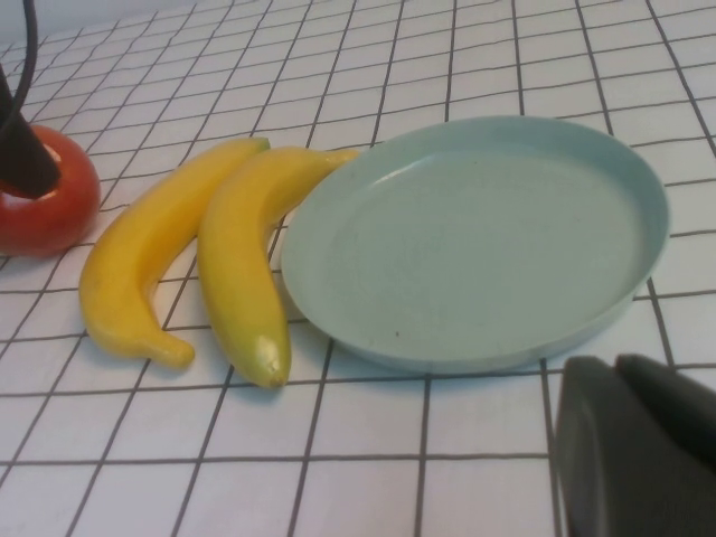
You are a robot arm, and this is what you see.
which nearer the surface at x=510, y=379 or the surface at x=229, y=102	the surface at x=510, y=379
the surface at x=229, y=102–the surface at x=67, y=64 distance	264 mm
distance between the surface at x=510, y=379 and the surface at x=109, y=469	167 mm
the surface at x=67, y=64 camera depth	701 mm
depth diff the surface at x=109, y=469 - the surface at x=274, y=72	-281 mm
